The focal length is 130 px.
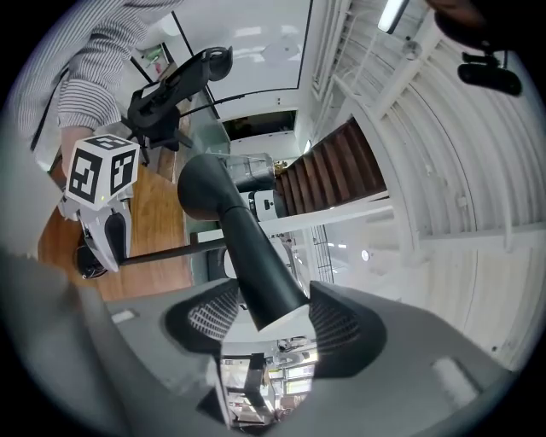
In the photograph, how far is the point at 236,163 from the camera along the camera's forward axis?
88.52 inches

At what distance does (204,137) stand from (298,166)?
2029 millimetres

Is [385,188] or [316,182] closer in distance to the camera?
[385,188]

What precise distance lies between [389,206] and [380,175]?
1.552 ft

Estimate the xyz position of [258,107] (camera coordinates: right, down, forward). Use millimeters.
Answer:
(-358, -2660, 2535)

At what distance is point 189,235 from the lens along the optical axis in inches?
50.11

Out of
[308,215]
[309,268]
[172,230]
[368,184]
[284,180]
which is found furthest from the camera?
[309,268]

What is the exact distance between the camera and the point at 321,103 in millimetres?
2105

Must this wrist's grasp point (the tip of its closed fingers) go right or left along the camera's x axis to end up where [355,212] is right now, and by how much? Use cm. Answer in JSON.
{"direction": "right", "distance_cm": 90.8}

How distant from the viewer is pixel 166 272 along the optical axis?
42.8cm

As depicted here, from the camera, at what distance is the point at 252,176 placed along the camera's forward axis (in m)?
2.24

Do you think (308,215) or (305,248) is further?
(305,248)

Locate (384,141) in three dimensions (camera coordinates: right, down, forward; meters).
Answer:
(1.300, -0.899, 1.105)

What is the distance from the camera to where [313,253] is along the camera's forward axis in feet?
21.09

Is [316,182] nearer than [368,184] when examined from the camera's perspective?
No

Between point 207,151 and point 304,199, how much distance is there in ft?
6.84

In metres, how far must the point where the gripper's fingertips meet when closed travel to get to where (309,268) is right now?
7.04

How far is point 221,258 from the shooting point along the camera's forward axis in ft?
4.73

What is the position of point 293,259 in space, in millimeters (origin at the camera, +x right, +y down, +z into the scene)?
(242, 500, 1503)

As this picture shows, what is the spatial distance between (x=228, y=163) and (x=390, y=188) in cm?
255.4

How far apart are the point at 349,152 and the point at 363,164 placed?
34.5 cm

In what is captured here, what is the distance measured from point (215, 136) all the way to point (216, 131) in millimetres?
254

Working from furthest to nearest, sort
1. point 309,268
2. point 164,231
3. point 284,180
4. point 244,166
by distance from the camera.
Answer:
1. point 309,268
2. point 284,180
3. point 244,166
4. point 164,231

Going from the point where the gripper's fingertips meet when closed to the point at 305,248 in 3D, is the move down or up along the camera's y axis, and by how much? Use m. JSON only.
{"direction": "down", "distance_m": 1.570}

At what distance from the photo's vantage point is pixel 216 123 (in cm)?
258.4

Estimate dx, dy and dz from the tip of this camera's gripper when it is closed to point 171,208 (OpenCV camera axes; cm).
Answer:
(-49.2, -9.6, 42.3)

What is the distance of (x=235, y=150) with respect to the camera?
137.54 inches
